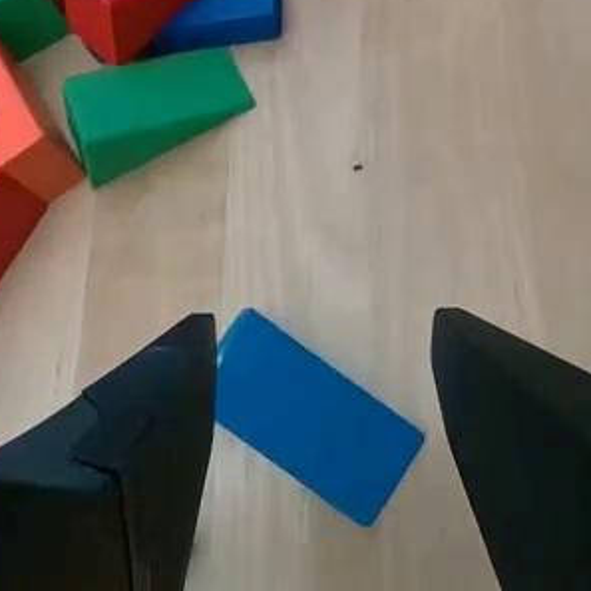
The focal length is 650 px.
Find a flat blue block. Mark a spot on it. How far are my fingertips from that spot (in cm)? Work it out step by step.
Where the fingertips would meet: pixel (321, 351), depth ≈ 11.0 cm
Flat blue block: pixel (317, 412), depth ≈ 17.2 cm
Forward = object depth - fingertip depth = 17.2 - 11.0 = 6.2 cm
Right of the fingertips ≈ 0.5 cm
Down from the fingertips ≈ 2.7 cm
Distance = √(forward² + right² + down²) = √(6.2² + 0.5² + 2.7²) = 6.8 cm
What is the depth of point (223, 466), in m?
0.18
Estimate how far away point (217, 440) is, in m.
0.19
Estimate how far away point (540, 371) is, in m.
0.08
